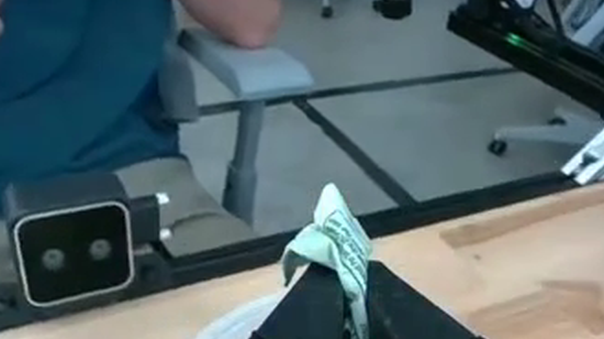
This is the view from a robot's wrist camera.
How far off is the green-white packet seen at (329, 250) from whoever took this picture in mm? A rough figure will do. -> 101
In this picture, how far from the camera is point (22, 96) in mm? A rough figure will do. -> 616
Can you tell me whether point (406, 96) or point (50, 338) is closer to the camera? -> point (50, 338)
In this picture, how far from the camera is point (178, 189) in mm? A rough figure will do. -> 662
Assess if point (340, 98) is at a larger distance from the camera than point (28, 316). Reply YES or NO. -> YES
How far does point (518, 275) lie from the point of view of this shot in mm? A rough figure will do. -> 306
